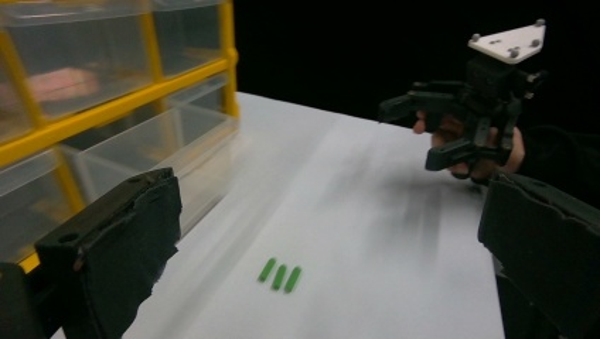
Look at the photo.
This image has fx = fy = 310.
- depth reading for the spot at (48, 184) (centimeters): 24.6
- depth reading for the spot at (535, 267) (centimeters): 7.2
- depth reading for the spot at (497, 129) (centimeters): 30.7
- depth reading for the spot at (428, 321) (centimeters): 25.3
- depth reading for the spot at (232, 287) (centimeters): 26.7
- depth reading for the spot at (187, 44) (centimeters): 34.6
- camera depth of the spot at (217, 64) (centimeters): 40.2
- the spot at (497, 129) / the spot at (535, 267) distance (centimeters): 28.2
